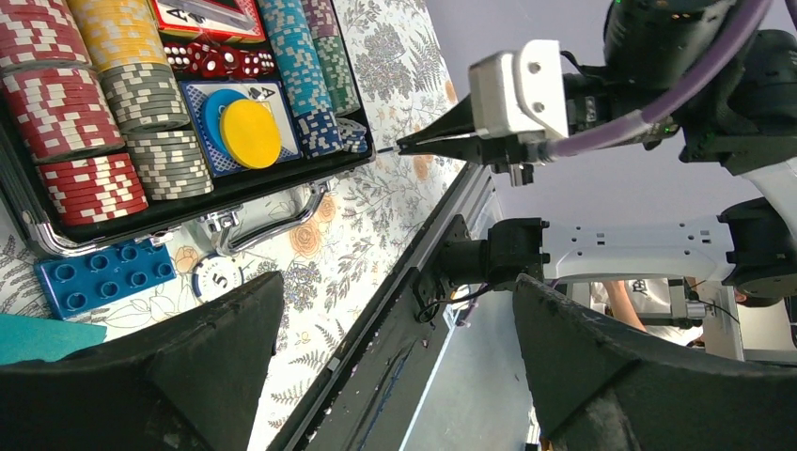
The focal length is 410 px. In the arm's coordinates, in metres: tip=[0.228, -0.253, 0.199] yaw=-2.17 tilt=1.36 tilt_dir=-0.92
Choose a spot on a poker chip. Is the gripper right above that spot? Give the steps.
Poker chip: at (68, 129)
Where the gripper would land: (141, 310)
Gap right in the picture ≈ -0.070 m
Gap up in the picture ≈ 0.074 m
Picture right, in the arm's axes = (cos(yaw), sin(yaw)) = (cos(-2.17), sin(-2.17)) = (-0.564, -0.826)
Picture up, in the arm's axes = (-sin(yaw), cos(yaw)) = (0.826, -0.564)
Move = gap right × picture right + gap up × picture up = -0.070 × (-0.564, -0.826) + 0.074 × (0.826, -0.564) = (0.101, 0.016) m
Goal = tip + move = (0.228, -0.253) + (0.101, 0.016) = (0.329, -0.237) m
Distance to move = √(0.101² + 0.016²) = 0.102 m
Lined up (within 0.02 m)? 0.102 ≥ 0.02, so no
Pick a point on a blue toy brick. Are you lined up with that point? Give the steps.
Blue toy brick: at (86, 281)
Where the gripper would land: (141, 310)
Gap right in the picture ≈ -0.035 m
Gap up in the picture ≈ 0.011 m
Picture right, in the arm's axes = (cos(yaw), sin(yaw)) = (cos(-2.17), sin(-2.17)) = (-0.564, -0.826)
Picture up, in the arm's axes = (-sin(yaw), cos(yaw)) = (0.826, -0.564)
Move = gap right × picture right + gap up × picture up = -0.035 × (-0.564, -0.826) + 0.011 × (0.826, -0.564) = (0.029, 0.023) m
Goal = tip + move = (0.228, -0.253) + (0.029, 0.023) = (0.257, -0.230) m
Distance to move = √(0.029² + 0.023²) = 0.037 m
Lined up (within 0.02 m)? 0.037 ≥ 0.02, so no
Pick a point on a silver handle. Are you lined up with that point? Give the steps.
Silver handle: at (227, 244)
Where the gripper would land: (141, 310)
Gap right in the picture ≈ 0.047 m
Gap up in the picture ≈ 0.052 m
Picture right, in the arm's axes = (cos(yaw), sin(yaw)) = (cos(-2.17), sin(-2.17)) = (-0.564, -0.826)
Picture up, in the arm's axes = (-sin(yaw), cos(yaw)) = (0.826, -0.564)
Move = gap right × picture right + gap up × picture up = 0.047 × (-0.564, -0.826) + 0.052 × (0.826, -0.564) = (0.016, -0.068) m
Goal = tip + move = (0.228, -0.253) + (0.016, -0.068) = (0.244, -0.321) m
Distance to move = √(0.016² + (-0.068)²) = 0.070 m
Lined up (within 0.02 m)? 0.070 ≥ 0.02, so no
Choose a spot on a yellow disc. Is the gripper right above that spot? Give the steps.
Yellow disc: at (250, 132)
Where the gripper would land: (141, 310)
Gap right in the picture ≈ 0.030 m
Gap up in the picture ≈ 0.127 m
Picture right, in the arm's axes = (cos(yaw), sin(yaw)) = (cos(-2.17), sin(-2.17)) = (-0.564, -0.826)
Picture up, in the arm's axes = (-sin(yaw), cos(yaw)) = (0.826, -0.564)
Move = gap right × picture right + gap up × picture up = 0.030 × (-0.564, -0.826) + 0.127 × (0.826, -0.564) = (0.088, -0.096) m
Goal = tip + move = (0.228, -0.253) + (0.088, -0.096) = (0.316, -0.349) m
Distance to move = √(0.088² + (-0.096)²) = 0.130 m
Lined up (within 0.02 m)? 0.130 ≥ 0.02, so no
